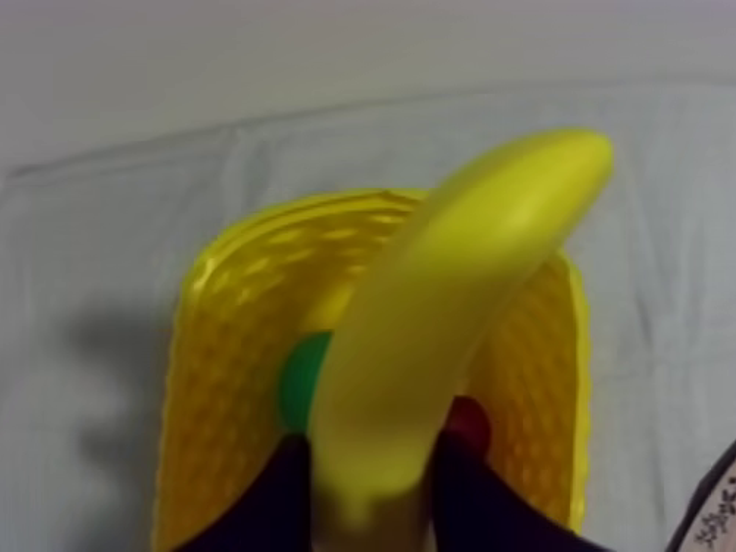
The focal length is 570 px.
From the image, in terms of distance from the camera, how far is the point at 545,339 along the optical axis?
27.2 centimetres

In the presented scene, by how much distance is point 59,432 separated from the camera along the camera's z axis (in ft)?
1.16

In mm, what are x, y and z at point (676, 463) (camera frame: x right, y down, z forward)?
(200, 120, 314)

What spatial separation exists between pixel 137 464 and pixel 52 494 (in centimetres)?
7.9

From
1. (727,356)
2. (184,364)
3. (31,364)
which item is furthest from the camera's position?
(31,364)

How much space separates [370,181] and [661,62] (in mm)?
247

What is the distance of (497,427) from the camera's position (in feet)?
0.98

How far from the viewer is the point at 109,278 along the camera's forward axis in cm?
38.4

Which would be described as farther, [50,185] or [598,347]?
[50,185]

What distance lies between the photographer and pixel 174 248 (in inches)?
15.19

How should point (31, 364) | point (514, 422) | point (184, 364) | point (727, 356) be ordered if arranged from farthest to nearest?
point (31, 364)
point (727, 356)
point (514, 422)
point (184, 364)

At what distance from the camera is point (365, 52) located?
360mm

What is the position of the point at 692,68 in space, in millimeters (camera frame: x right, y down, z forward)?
(260, -166, 378)

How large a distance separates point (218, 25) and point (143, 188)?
14.3 cm

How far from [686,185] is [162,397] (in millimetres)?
399

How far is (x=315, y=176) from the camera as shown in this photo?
1.301 ft

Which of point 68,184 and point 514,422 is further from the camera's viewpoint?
point 68,184

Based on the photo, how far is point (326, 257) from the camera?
291mm

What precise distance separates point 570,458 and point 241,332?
0.558 ft

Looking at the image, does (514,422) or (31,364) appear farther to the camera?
(31,364)

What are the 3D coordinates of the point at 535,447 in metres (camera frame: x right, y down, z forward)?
(0.084, 0.085, 0.266)

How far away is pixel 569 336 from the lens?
0.25 meters

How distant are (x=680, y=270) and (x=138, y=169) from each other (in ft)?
1.32
